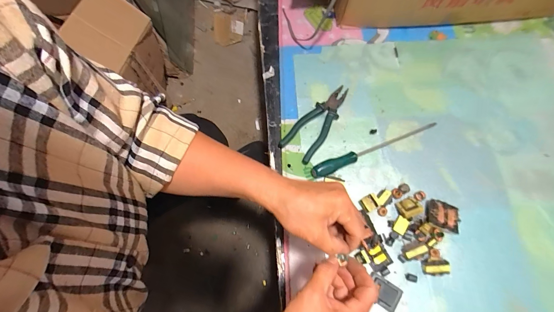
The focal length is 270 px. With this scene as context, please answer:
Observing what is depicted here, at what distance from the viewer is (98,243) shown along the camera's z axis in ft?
0.781

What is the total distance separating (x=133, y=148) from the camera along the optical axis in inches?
11.97

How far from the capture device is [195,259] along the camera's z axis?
30.21 inches

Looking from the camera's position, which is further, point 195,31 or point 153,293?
point 195,31

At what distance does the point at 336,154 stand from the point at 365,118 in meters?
0.112

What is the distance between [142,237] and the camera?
0.300 m

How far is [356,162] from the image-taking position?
21.58 inches

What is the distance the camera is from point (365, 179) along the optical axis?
0.539m

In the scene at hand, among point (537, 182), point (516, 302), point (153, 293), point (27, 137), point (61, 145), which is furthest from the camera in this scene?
point (153, 293)

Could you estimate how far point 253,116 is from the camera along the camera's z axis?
0.914 m

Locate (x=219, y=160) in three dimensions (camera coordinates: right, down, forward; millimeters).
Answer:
(-70, 5, 325)

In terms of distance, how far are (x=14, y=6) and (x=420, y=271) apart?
1.972 feet

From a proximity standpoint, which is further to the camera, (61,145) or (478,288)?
(478,288)

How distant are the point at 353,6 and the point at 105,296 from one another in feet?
2.322

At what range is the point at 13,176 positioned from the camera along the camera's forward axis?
7.09 inches

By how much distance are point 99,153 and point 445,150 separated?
596mm

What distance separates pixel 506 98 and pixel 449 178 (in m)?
0.245

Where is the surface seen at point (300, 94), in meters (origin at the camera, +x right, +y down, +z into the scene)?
(0.053, -0.141, 0.615)

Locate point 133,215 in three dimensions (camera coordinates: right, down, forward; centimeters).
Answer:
(-15.5, 6.4, 28.8)

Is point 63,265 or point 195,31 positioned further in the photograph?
point 195,31

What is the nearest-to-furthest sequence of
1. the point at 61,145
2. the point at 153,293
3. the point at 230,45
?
the point at 61,145 → the point at 153,293 → the point at 230,45

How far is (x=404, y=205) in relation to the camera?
1.626ft

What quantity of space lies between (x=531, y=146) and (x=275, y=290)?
0.673 meters
